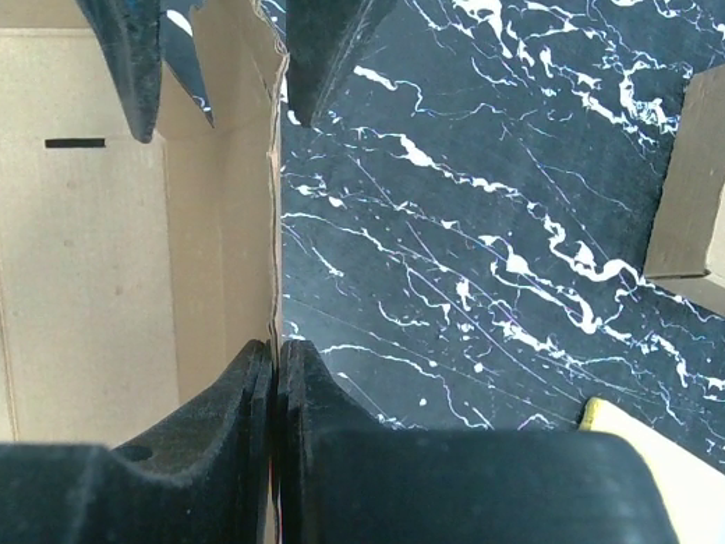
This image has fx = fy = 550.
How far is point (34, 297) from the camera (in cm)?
28.8
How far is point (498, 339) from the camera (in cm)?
39.0
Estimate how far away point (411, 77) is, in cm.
37.7
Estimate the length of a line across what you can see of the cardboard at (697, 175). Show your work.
Real size ≈ 18.5 cm
Edges: (697, 76), (697, 303)
Size in pixels = 303 - 76 = 227 px
